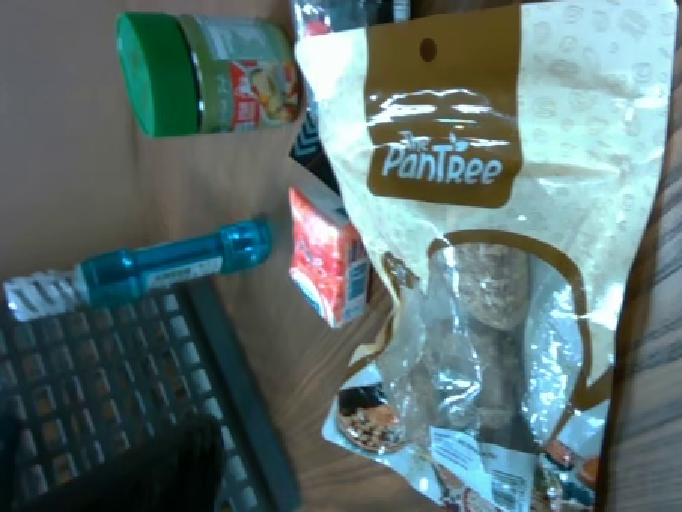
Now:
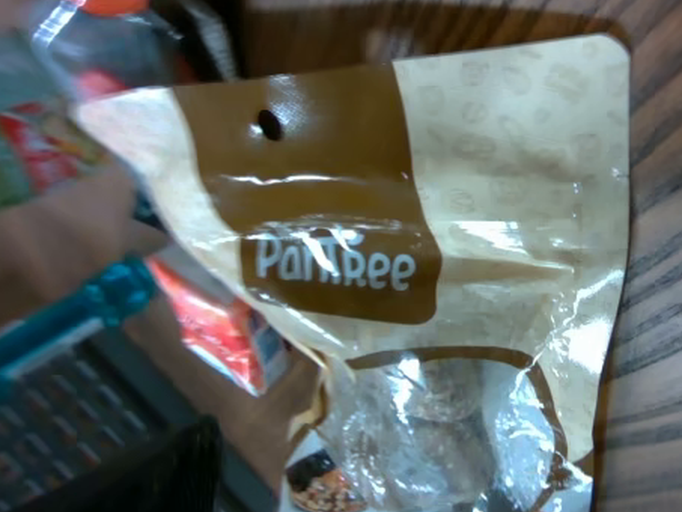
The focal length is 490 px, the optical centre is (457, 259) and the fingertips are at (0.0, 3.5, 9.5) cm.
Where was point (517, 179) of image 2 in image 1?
[589, 93]
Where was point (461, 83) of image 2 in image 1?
[563, 21]
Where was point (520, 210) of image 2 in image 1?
[587, 116]
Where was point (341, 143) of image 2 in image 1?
[472, 63]
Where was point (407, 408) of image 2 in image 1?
[466, 292]
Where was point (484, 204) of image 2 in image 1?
[562, 110]
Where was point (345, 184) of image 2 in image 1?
[467, 96]
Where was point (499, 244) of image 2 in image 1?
[567, 144]
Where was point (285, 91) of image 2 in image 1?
[444, 24]
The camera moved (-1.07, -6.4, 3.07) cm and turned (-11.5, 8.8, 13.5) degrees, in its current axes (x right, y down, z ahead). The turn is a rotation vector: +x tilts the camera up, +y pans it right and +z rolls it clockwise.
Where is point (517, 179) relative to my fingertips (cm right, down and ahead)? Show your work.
Match in image 1: (589, 93)
Lens distortion: small
With the camera's turn undone = (589, 93) rotated by (11.5, -8.8, -13.5) degrees = (463, -40)
Disparity in y = -40 - 179 = -219 px
Pixels from centre = -40 - 259 = -299 px
Depth = (focal length * move down - pixels from centre * move ahead) / disparity = (490 * (-6.4) - (-299) * 3.07) / (-219) = (-3136 - (-917.93)) / (-219) = -2218.07 / (-219) = 10.1 cm
Right of the camera = (x - centre x) * depth / focal length = (517 - 457) * 10.1 / 490 = 1.2 cm
Down from the camera = (y - centre y) * depth / focal length = (179 - 259) * 10.1 / 490 = -1.6 cm
Offset = (right, down, depth) - fingertips = (1.2, -1.6, 10.1) - (0.0, 3.5, 9.5) = (1.2, -5.1, 0.6) cm
If I closed now, would that point be between the fingertips? no
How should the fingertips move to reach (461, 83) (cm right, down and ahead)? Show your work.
Match in image 1: (563, 21)
Lens distortion: small
With the camera's turn undone = (563, 21) rotated by (11.5, -8.8, -13.5) degrees = (418, -123)
Disparity in y = -123 - 83 = -206 px
Pixels from centre = -123 - 259 = -382 px
Depth = (focal length * move down - pixels from centre * move ahead) / disparity = (490 * (-6.4) - (-382) * 3.07) / (-206) = (-3136 - (-1172.74)) / (-206) = -1963.26 / (-206) = 9.5 cm
Right of the camera = (x - centre x) * depth / focal length = (461 - 457) * 9.5 / 490 = 0.1 cm
Down from the camera = (y - centre y) * depth / focal length = (83 - 259) * 9.5 / 490 = -3.4 cm
Offset = (right, down, depth) - fingertips = (0.1, -3.4, 9.5) - (0.0, 3.5, 9.5) = (0.1, -6.9, 0.0) cm
If I closed now, would that point be between the fingertips? no
